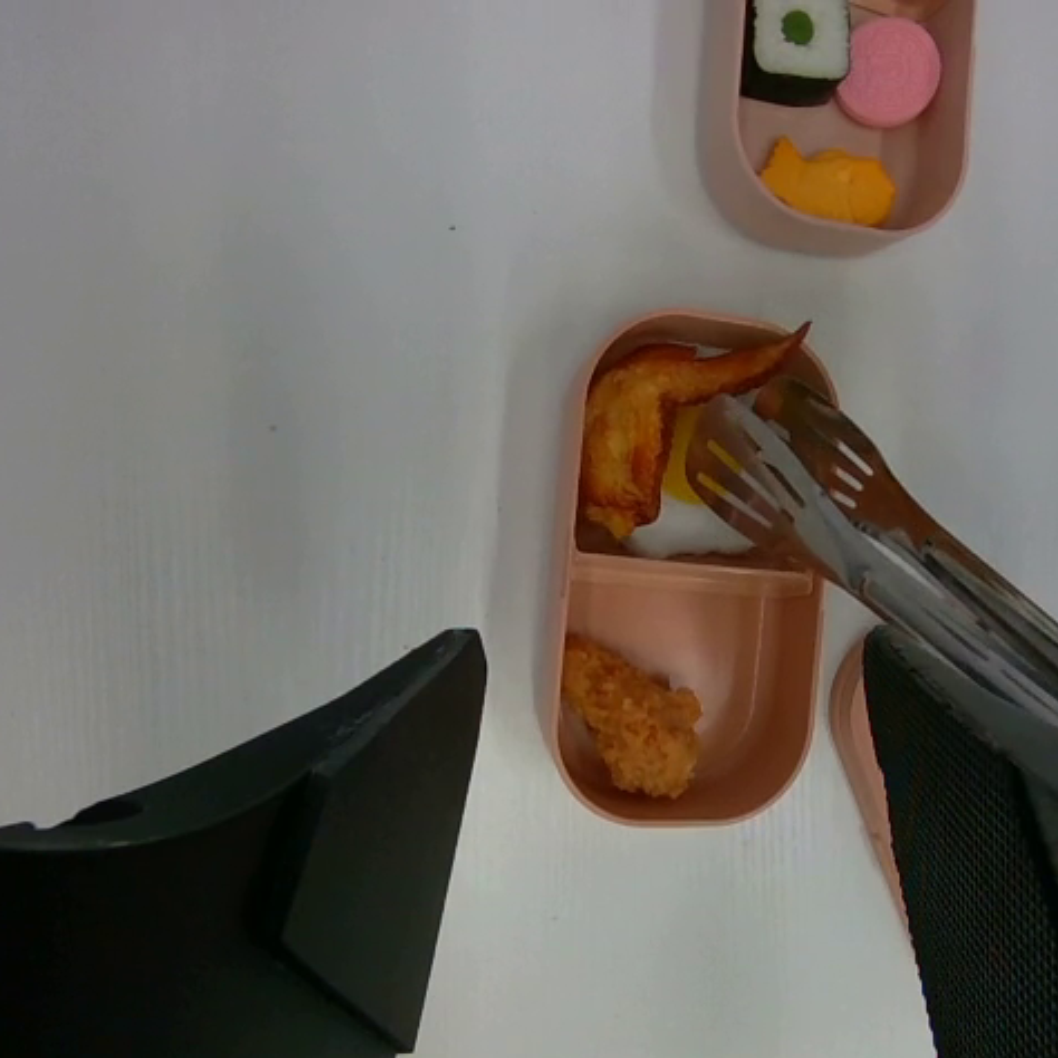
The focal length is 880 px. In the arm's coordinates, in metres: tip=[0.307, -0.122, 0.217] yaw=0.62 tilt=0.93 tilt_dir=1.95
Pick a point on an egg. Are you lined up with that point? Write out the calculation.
Egg: pixel (686, 525)
Where the gripper would land if lowered vertically: (514, 595)
Offset right in the image ≈ 0.069 m
Offset up in the image ≈ 0.028 m
Image right, in the arm's axes = (cos(yaw), sin(yaw)) = (cos(0.62), sin(0.62)) = (0.814, 0.581)
Image up, in the arm's axes = (-sin(yaw), cos(yaw)) = (-0.581, 0.814)
Move = offset right * image right + offset up * image up = 0.069 * (0.814, 0.581) + 0.028 * (-0.581, 0.814) = (0.040, 0.063) m
Target = tip + move = (0.307, -0.122) + (0.040, 0.063) = (0.347, -0.059) m
Distance to move = sqrt(0.040^2 + 0.063^2) = 0.075 m
Lined up (within 0.02 m)? 0.075 >= 0.02, so no
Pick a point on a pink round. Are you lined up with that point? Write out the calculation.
Pink round: pixel (896, 61)
Where the gripper would land if lowered vertically: (514, 595)
Offset right in the image ≈ 0.151 m
Offset up in the image ≈ 0.220 m
Image right, in the arm's axes = (cos(yaw), sin(yaw)) = (cos(0.62), sin(0.62)) = (0.814, 0.581)
Image up, in the arm's axes = (-sin(yaw), cos(yaw)) = (-0.581, 0.814)
Move = offset right * image right + offset up * image up = 0.151 * (0.814, 0.581) + 0.220 * (-0.581, 0.814) = (-0.005, 0.267) m
Target = tip + move = (0.307, -0.122) + (-0.005, 0.267) = (0.302, 0.145) m
Distance to move = sqrt((-0.005)^2 + 0.267^2) = 0.267 m
Lined up (within 0.02 m)? 0.267 >= 0.02, so no
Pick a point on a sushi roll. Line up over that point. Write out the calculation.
Sushi roll: pixel (795, 39)
Where the gripper would land if lowered vertically: (514, 595)
Offset right in the image ≈ 0.104 m
Offset up in the image ≈ 0.220 m
Image right, in the arm's axes = (cos(yaw), sin(yaw)) = (cos(0.62), sin(0.62)) = (0.814, 0.581)
Image up, in the arm's axes = (-sin(yaw), cos(yaw)) = (-0.581, 0.814)
Move = offset right * image right + offset up * image up = 0.104 * (0.814, 0.581) + 0.220 * (-0.581, 0.814) = (-0.043, 0.240) m
Target = tip + move = (0.307, -0.122) + (-0.043, 0.240) = (0.264, 0.118) m
Distance to move = sqrt((-0.043)^2 + 0.240^2) = 0.244 m
Lined up before moving (within 0.02 m)? 0.244 >= 0.02, so no
